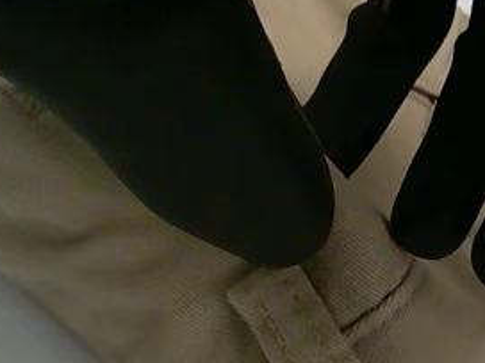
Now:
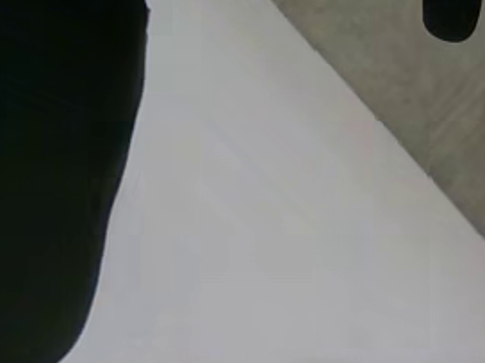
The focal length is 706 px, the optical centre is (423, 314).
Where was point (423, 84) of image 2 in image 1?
out of view
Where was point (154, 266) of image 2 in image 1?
out of view
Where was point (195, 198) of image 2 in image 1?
out of view
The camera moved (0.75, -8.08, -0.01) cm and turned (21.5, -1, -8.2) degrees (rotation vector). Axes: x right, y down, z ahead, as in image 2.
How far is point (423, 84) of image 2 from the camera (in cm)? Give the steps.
Same point in image 1: out of view, so can't triangulate
Depth ≈ 74.3 cm
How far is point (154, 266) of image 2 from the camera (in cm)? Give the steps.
Same point in image 1: out of view, so can't triangulate
Depth ≈ 31.4 cm
